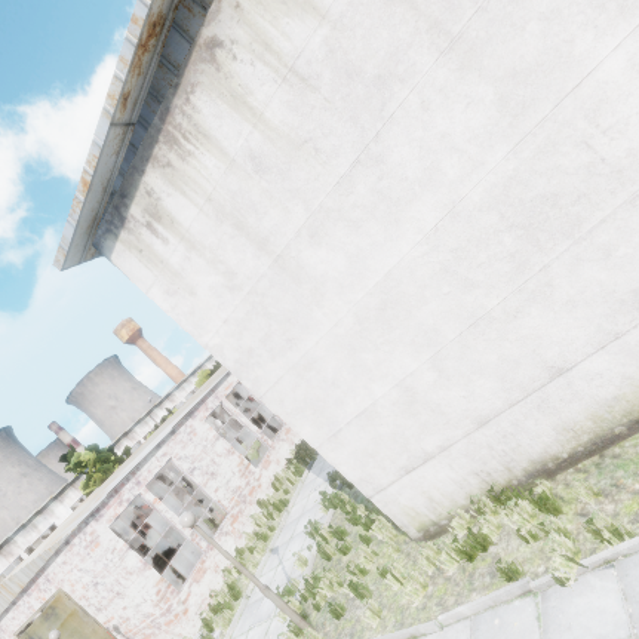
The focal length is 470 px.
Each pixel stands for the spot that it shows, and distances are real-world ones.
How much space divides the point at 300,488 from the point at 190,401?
10.2 meters

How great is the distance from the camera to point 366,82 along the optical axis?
239 inches

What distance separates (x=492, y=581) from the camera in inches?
260

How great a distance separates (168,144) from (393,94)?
11.0 feet

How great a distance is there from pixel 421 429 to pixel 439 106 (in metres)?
4.64

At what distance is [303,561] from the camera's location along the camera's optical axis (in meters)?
11.1

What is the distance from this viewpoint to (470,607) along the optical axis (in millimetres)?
6349

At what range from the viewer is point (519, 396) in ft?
23.0

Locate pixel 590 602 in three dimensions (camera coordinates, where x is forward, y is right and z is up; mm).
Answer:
(5257, 2925, -3091)

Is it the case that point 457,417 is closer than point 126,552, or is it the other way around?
point 457,417

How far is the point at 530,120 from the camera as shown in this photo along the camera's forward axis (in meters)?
5.76

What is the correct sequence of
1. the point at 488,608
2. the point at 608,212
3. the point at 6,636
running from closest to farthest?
the point at 608,212, the point at 488,608, the point at 6,636

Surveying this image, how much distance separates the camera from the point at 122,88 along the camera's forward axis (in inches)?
250

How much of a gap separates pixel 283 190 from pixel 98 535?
13.0 meters

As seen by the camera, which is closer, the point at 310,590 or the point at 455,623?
the point at 455,623

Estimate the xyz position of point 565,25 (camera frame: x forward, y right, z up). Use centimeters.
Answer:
(537, 256, 308)

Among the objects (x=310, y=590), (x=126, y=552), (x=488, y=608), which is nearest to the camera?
(x=488, y=608)

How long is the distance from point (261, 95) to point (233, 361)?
165 inches

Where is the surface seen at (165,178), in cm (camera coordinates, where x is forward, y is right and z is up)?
(731, -242, 217)

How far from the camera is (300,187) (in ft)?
22.2

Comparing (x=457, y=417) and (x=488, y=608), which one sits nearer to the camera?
(x=488, y=608)

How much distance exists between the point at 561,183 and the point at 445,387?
3.11 m

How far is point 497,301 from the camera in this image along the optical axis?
21.7 feet
